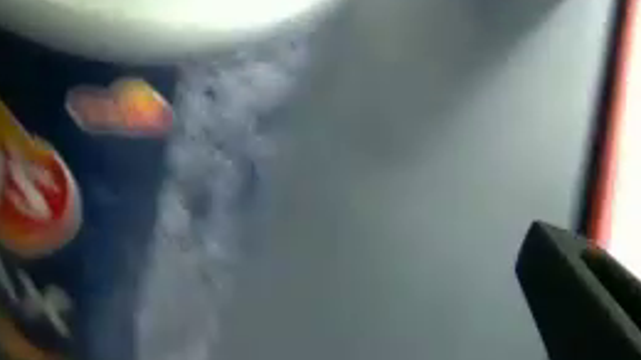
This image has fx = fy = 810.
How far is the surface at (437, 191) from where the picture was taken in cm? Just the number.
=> 36.7
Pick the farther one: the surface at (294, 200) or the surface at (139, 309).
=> surface at (294, 200)
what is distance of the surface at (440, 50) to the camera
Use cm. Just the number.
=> 42.4
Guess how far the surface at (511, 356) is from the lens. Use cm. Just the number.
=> 32.1
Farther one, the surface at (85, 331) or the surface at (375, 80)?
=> surface at (375, 80)
